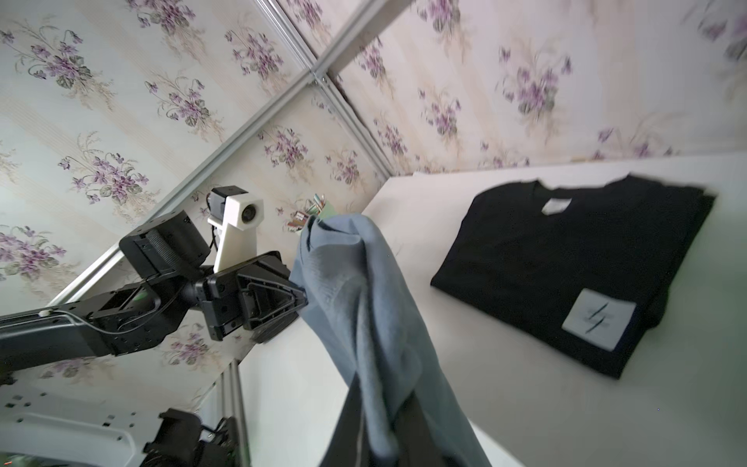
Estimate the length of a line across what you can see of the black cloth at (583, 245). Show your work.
Actual size ≈ 29.3 cm
Edge pixels: (481, 193), (667, 289)
Apparent size = √((667 - 481)² + (289 - 193)²) = 209 px
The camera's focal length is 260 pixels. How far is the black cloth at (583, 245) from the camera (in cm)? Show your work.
Distance from the camera = focal length × actual size / apparent size = 260 × 29.3 / 209 = 36.4 cm
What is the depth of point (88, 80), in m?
0.551
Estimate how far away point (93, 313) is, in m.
0.289
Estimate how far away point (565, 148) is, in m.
0.471
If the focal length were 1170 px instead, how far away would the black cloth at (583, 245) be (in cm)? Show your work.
Distance from the camera = focal length × actual size / apparent size = 1170 × 29.3 / 209 = 164.0 cm
